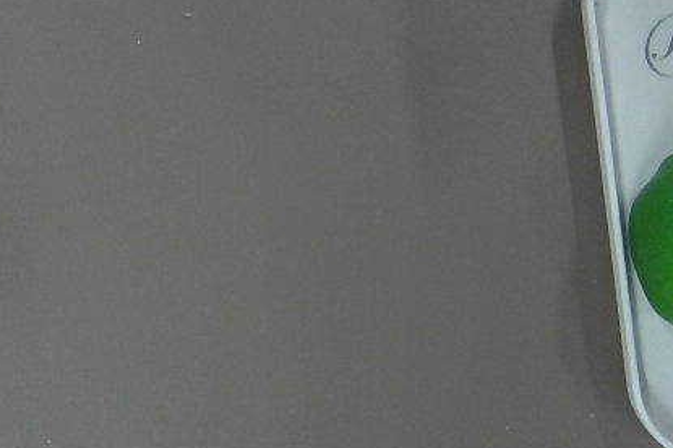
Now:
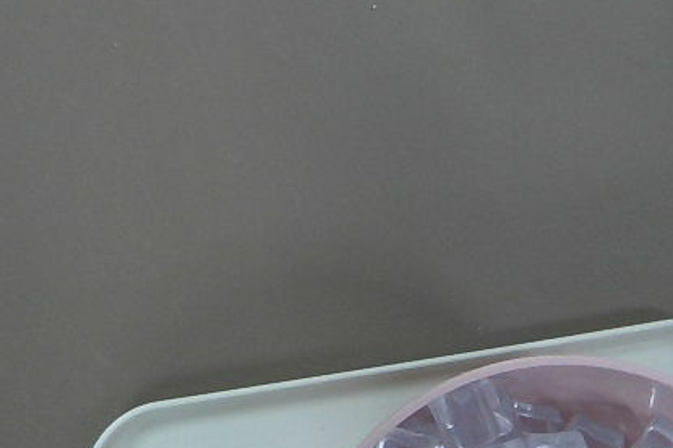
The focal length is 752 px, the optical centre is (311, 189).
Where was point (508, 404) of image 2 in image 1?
out of view
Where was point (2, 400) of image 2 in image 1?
out of view
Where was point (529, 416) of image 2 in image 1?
out of view
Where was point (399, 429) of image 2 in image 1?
out of view
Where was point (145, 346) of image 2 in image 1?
out of view
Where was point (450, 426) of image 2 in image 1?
out of view
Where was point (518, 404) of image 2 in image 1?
out of view
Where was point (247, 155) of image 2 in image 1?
out of view
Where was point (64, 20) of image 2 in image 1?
out of view
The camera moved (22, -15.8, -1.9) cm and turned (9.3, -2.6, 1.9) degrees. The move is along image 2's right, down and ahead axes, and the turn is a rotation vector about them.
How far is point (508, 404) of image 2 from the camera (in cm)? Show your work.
In image 1: out of view, so can't triangulate
Depth by eye: about 29.3 cm
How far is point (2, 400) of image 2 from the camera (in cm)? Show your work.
In image 1: out of view, so can't triangulate
Depth by eye: about 34.0 cm
